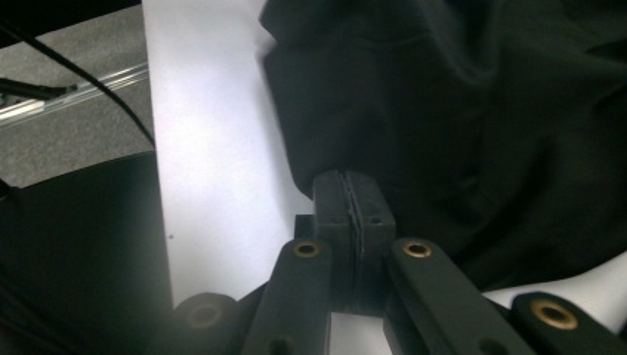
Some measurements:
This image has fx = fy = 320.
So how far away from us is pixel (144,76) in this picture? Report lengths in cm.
121.7 cm from the camera.
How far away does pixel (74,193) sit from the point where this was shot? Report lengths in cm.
Somewhere near 34.3 cm.
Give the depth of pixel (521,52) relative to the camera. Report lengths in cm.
About 15.8 cm.
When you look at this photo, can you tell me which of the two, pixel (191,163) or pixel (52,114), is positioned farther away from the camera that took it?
pixel (52,114)
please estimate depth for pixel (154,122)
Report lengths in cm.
About 17.4 cm from the camera.
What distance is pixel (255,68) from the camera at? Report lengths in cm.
Roughly 18.8 cm from the viewpoint.
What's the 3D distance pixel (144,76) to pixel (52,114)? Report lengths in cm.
Roughly 34.8 cm in a straight line.
